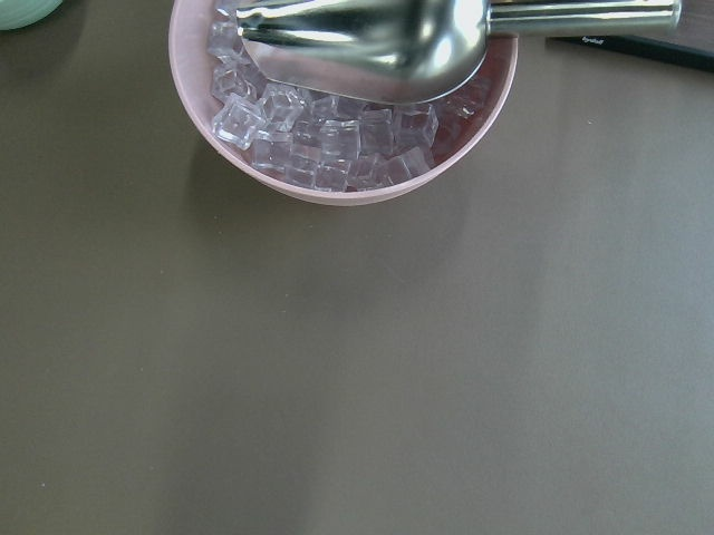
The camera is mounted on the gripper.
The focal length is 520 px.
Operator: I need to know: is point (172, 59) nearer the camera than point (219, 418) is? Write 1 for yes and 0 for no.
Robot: 1
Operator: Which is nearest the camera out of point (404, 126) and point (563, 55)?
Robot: point (404, 126)
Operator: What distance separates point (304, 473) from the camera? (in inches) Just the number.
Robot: 13.4
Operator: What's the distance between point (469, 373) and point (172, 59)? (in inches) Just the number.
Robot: 10.7
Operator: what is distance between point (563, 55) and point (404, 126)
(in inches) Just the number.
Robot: 6.3
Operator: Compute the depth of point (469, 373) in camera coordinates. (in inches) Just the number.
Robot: 13.9
